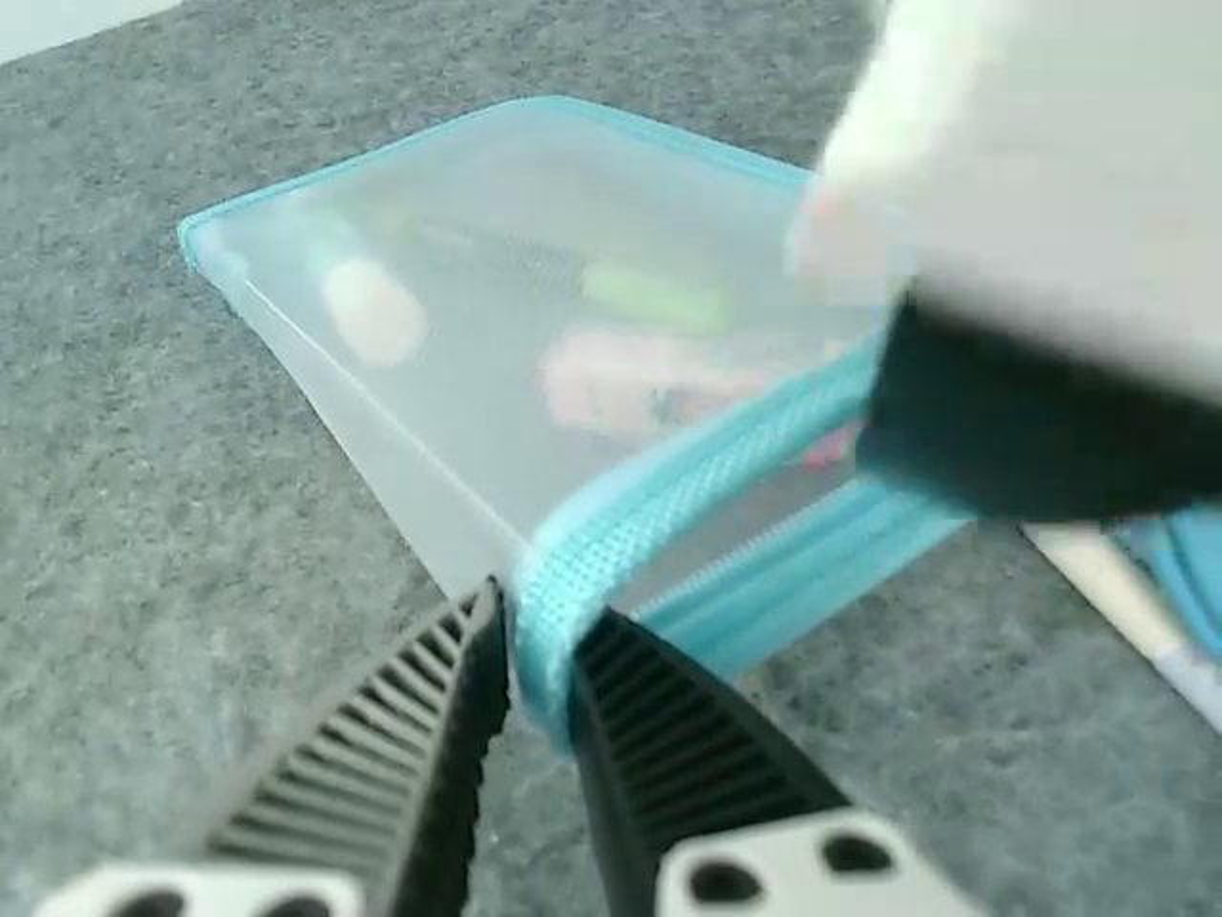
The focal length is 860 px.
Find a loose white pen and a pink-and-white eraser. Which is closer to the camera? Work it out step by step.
Loose white pen: at (1096, 572), depth ≈ 18.1 cm
Pink-and-white eraser: at (629, 381), depth ≈ 20.5 cm
Compare the depths: 18.1 < 20.5
Closer: loose white pen
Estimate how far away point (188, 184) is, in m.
0.28
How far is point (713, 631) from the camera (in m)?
0.14
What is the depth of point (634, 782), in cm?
8.8
